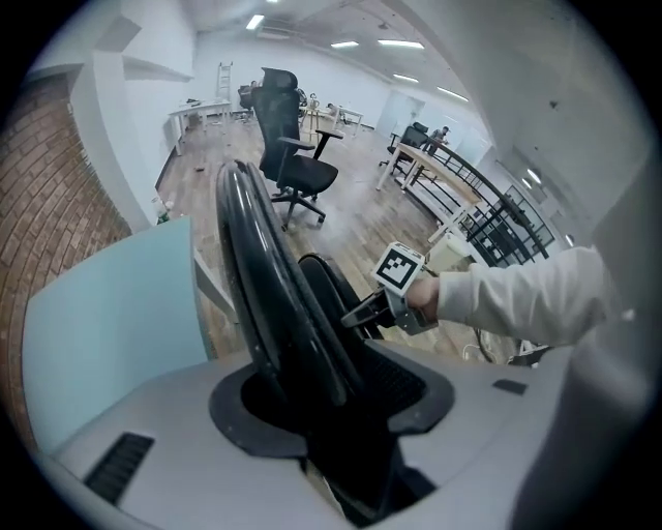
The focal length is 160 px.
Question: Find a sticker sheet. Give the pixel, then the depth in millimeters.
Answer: I'd need a view that shows the sticker sheet, and this one doesn't.

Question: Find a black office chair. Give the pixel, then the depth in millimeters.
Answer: 295,156, 1253 millimetres

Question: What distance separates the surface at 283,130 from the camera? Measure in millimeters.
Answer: Roughly 996 millimetres from the viewpoint.

